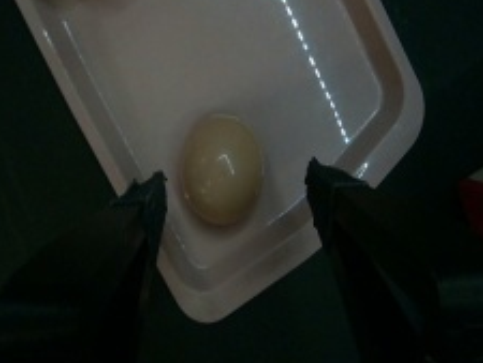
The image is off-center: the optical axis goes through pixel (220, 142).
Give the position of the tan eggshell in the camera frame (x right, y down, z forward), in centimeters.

0.0, 0.9, 16.1

